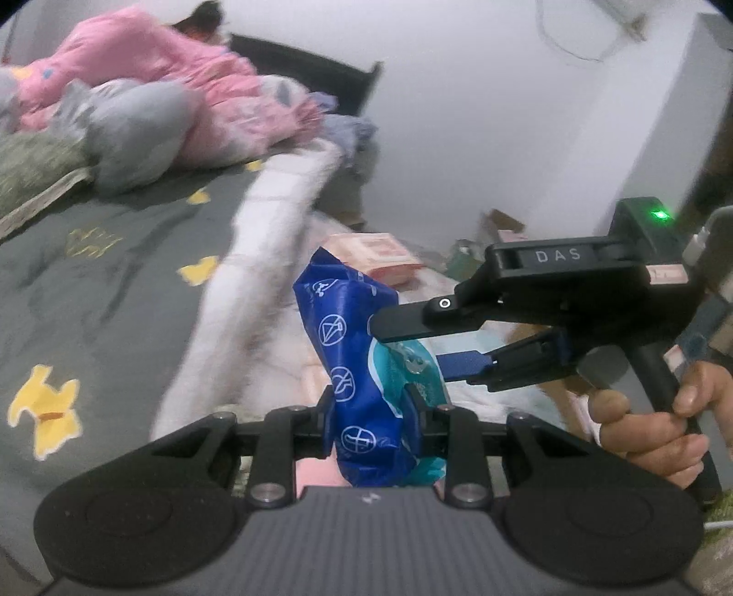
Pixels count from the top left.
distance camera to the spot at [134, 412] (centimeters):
18.8
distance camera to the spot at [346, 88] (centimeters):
156.2
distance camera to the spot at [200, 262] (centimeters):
36.0
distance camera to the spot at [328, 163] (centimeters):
100.4
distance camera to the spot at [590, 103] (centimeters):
148.5
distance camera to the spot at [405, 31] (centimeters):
140.4
